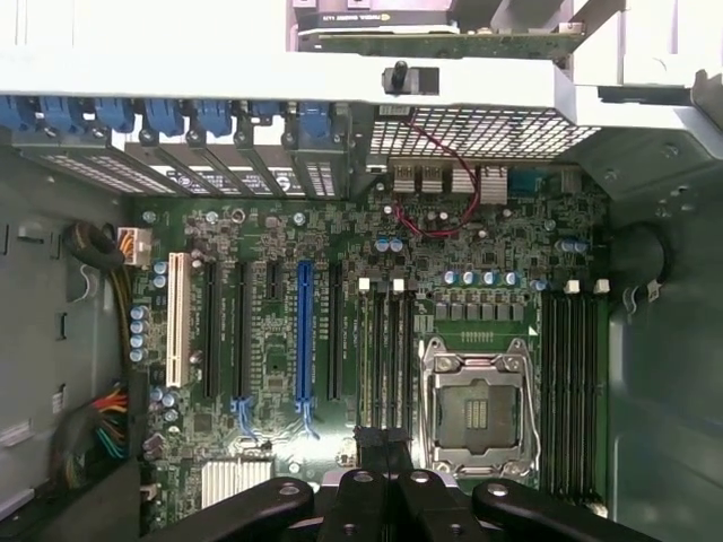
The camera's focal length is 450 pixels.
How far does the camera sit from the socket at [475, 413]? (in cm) It's roughly 30.3 cm from the lens.
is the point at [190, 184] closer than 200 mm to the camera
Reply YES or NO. NO.
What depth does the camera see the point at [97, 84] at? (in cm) The depth is 15.3 cm.
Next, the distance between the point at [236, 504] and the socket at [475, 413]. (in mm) Estimated: 238 mm.
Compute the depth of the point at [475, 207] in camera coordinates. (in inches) Estimated at 12.1 in.
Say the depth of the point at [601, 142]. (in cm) It's 23.1 cm away.
